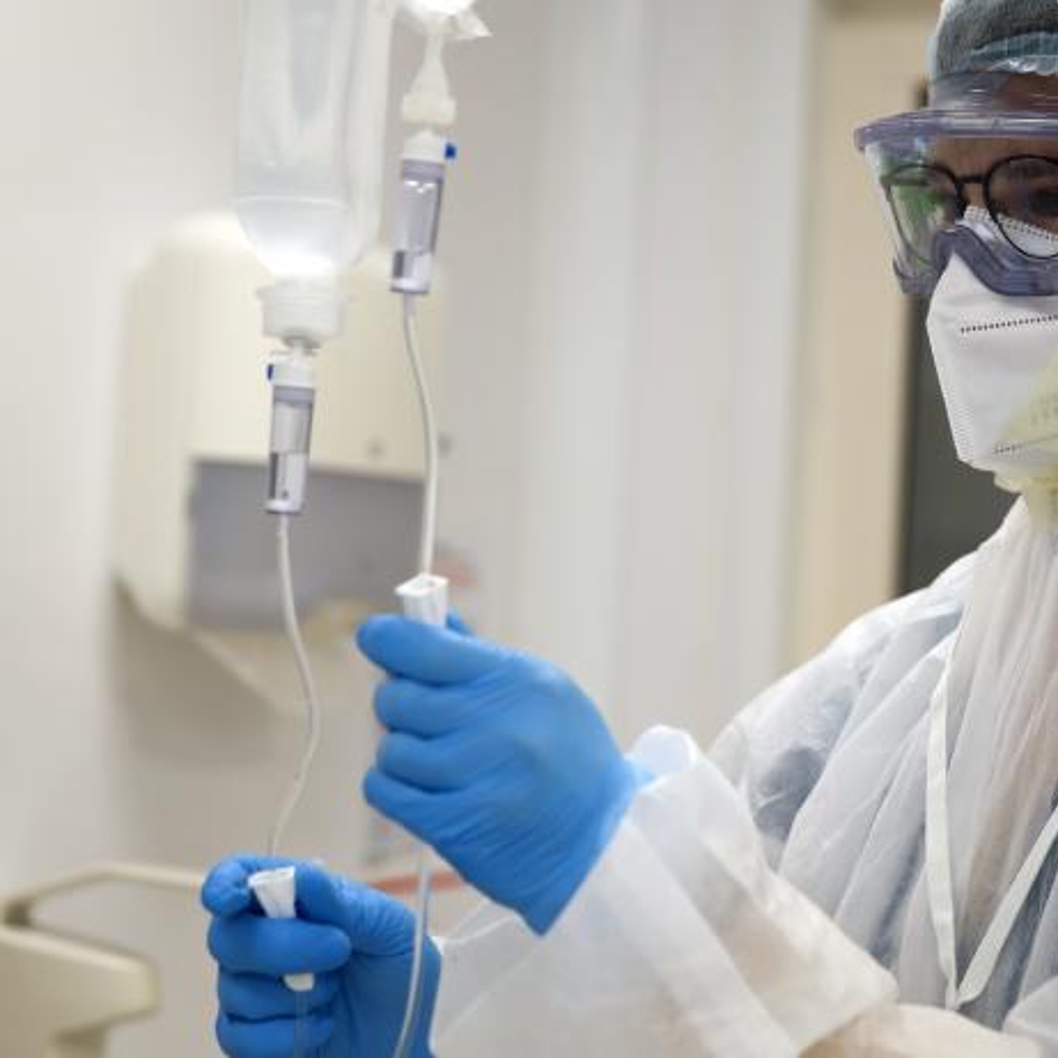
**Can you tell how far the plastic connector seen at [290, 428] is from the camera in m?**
approximately 1.17 m

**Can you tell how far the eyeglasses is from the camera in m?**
approximately 1.33 m

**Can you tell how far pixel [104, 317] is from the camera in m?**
approximately 1.77 m

